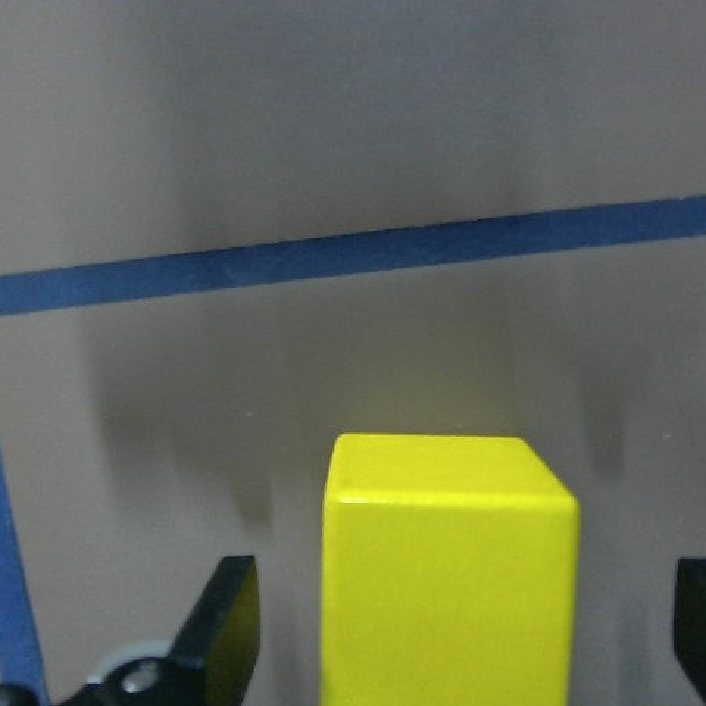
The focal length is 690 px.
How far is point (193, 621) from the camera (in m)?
0.12
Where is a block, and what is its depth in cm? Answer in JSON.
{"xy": [452, 530], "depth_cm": 13.6}
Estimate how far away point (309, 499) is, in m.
0.19
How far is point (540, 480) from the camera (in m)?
0.15
